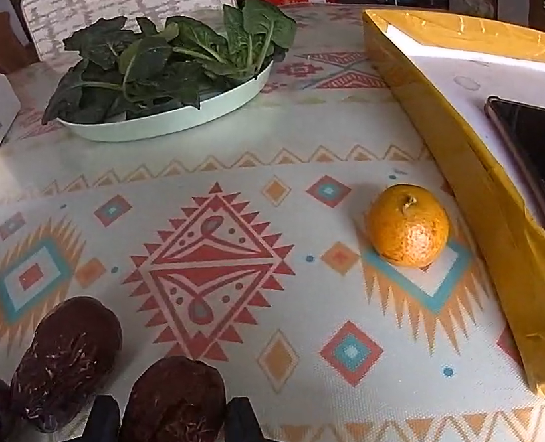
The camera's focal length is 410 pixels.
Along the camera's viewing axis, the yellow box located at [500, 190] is 13.6 cm out.
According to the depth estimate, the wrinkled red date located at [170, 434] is 9.6 cm from the camera.
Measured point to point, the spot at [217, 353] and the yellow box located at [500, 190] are 12.3 cm apart.
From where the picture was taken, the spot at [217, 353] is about 14.1 cm away.
